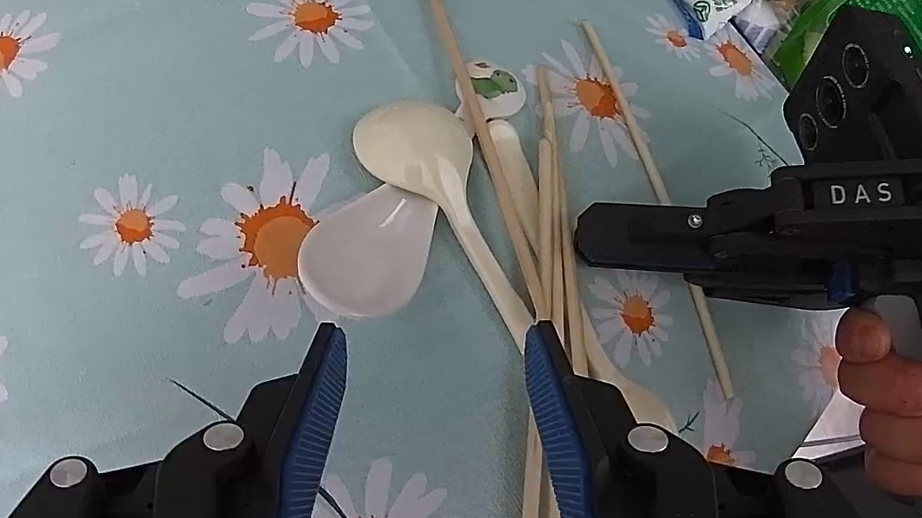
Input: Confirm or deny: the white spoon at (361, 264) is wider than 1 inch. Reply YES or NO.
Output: YES
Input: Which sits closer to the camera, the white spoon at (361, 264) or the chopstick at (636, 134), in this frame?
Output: the white spoon
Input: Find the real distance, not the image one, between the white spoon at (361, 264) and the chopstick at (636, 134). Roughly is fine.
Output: 6 inches
